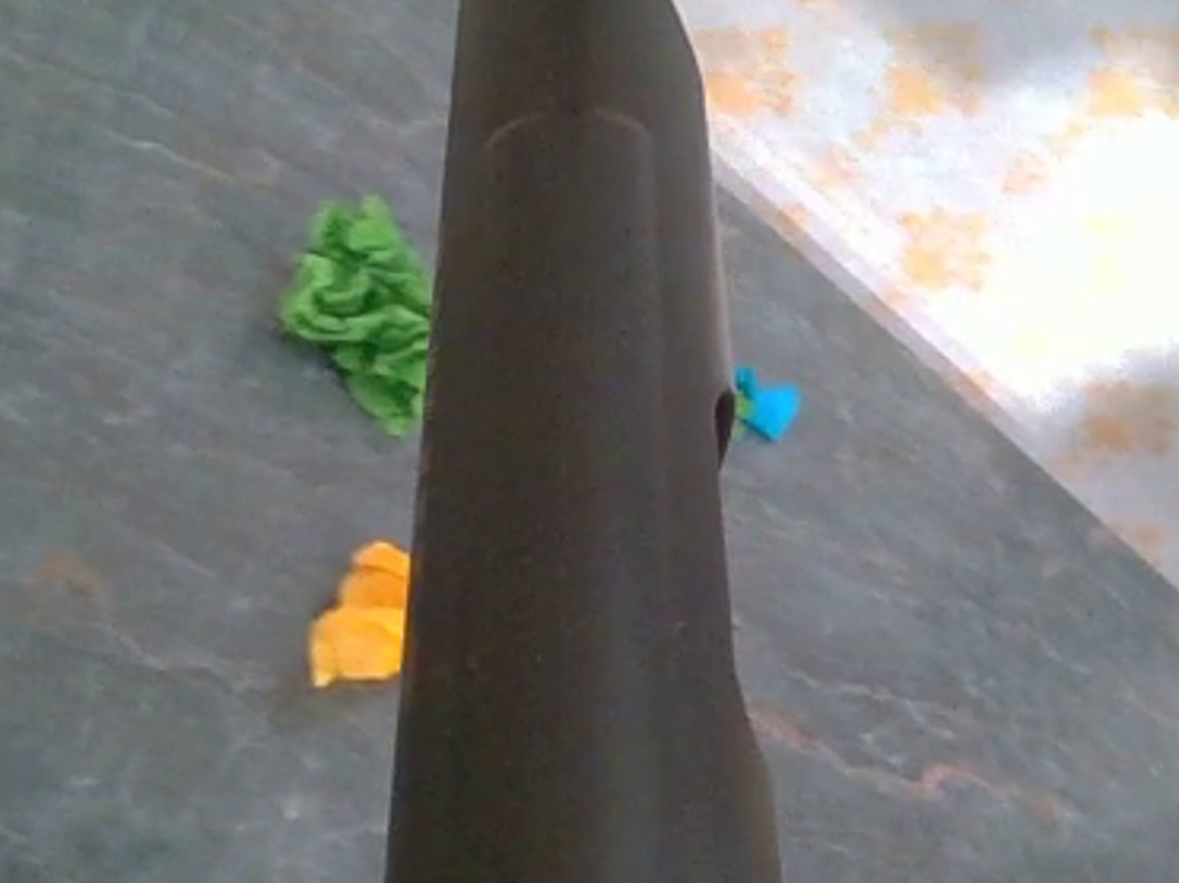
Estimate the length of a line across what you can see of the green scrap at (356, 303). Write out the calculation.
Real span: about 6.0 cm
Opposite edges: (351, 392), (364, 198)
Span in the image = sqrt((364 - 351)^2 + (392 - 198)^2) = 194 px
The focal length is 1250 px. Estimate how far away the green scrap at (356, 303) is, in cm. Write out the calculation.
Distance from the camera = focal length * real span / span in the image = 1250 * 6.0 / 194 = 38.7 cm
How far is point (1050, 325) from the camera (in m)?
0.675
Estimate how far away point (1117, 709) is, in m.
0.582
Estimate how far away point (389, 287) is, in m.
0.401
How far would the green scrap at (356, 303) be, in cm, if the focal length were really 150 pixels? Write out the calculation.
Distance from the camera = focal length * real span / span in the image = 150 * 6.0 / 194 = 4.6 cm
